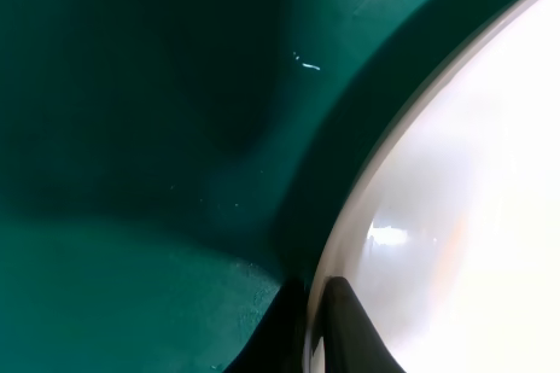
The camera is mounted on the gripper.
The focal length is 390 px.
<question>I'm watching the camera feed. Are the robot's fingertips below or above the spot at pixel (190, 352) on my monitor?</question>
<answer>above</answer>
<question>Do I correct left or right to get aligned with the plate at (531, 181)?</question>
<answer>right</answer>
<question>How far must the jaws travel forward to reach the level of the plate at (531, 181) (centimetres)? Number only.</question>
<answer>0.6</answer>
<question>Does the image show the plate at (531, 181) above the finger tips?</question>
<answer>yes</answer>
